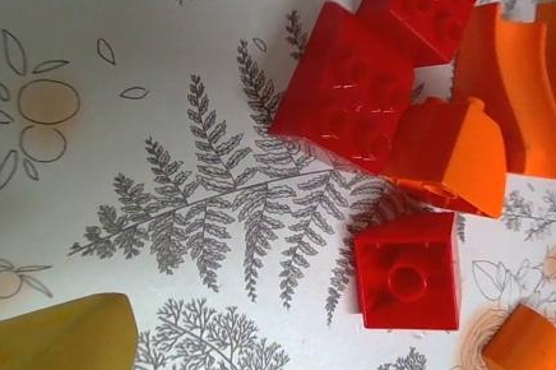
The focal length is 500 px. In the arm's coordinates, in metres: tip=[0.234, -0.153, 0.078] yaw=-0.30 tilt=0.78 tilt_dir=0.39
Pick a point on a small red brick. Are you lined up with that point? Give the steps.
Small red brick: at (408, 271)
Where the gripper would land, going straight down: (228, 251)
Gap right in the picture ≈ 0.057 m
Gap up in the picture ≈ -0.012 m
Picture right, in the arm's axes = (cos(yaw), sin(yaw)) = (cos(-0.30), sin(-0.30)) = (0.955, -0.296)
Picture up, in the arm's axes = (-sin(yaw), cos(yaw)) = (0.296, 0.955)
Move = gap right * picture right + gap up * picture up = 0.057 * (0.955, -0.296) + (-0.012) * (0.296, 0.955) = (0.051, -0.028) m
Target = tip + move = (0.234, -0.153) + (0.051, -0.028) = (0.285, -0.181) m
Distance to move = sqrt(0.051^2 + (-0.028)^2) = 0.058 m
Lined up (within 0.02 m)? 0.058 >= 0.02, so no
